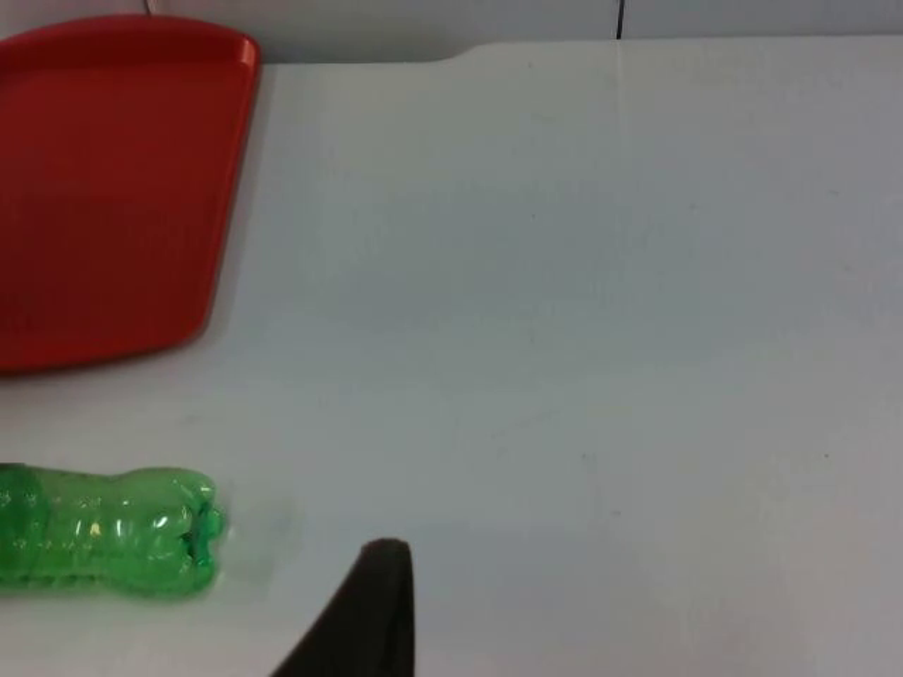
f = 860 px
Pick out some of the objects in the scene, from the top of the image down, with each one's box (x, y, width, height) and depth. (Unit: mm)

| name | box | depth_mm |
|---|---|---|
| red tray | [0, 17, 260, 357] | 664 |
| green plastic bottle | [0, 464, 223, 134] | 396 |

